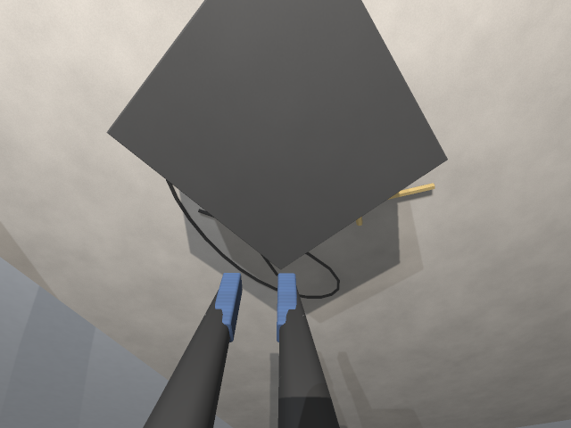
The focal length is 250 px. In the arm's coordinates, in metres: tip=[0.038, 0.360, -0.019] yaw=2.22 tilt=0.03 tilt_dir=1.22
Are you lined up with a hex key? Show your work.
Hex key: pixel (404, 193)
Going straight down, the gripper lands at: (263, 238)
Offset right in the picture ≈ 0.118 m
Offset up in the picture ≈ -0.003 m
Picture right, in the arm's axes = (cos(yaw), sin(yaw)) = (cos(2.22), sin(2.22)) = (-0.605, 0.797)
Picture up, in the arm's axes = (-sin(yaw), cos(yaw)) = (-0.797, -0.605)
Move = offset right × picture right + offset up × picture up = 0.118 × (-0.605, 0.797) + (-0.003) × (-0.797, -0.605) = (-0.069, 0.096) m
Goal = tip + move = (0.038, 0.360) + (-0.069, 0.096) = (-0.031, 0.456) m
Distance to move = √((-0.069)² + 0.096²) = 0.118 m
Lined up (within 0.02 m)? 0.118 ≥ 0.02, so no
